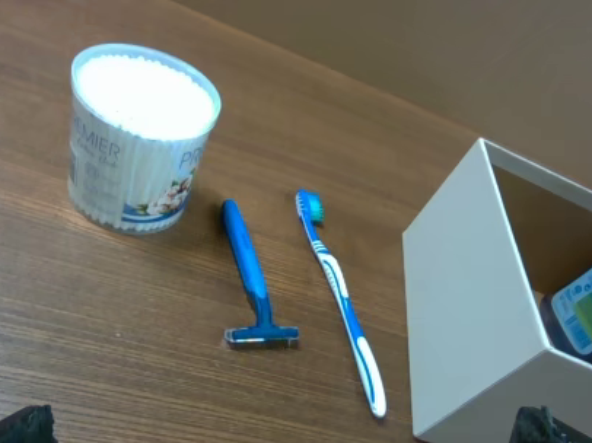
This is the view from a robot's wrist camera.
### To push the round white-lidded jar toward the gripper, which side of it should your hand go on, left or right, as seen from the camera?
left

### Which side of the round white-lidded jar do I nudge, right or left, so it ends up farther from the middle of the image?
right

